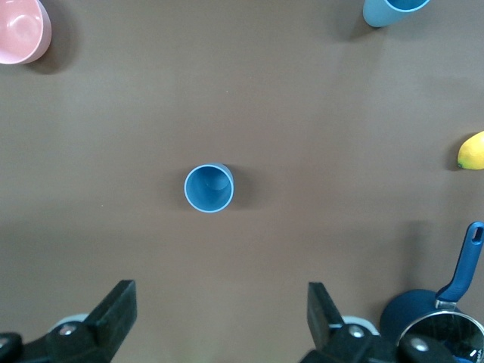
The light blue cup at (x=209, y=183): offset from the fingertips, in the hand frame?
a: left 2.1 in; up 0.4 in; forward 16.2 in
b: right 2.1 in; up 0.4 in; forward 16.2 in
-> a: left 2.1 in; up 0.4 in; forward 16.2 in
